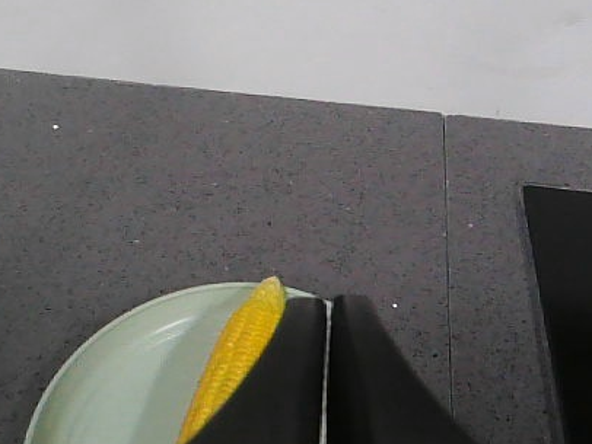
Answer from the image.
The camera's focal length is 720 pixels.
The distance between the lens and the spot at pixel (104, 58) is 67 cm.
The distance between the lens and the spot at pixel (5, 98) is 65 cm.
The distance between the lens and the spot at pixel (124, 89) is 67 cm.
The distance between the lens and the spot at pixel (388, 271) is 49 cm.
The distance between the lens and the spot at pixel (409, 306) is 47 cm.
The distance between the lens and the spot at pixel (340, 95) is 66 cm.
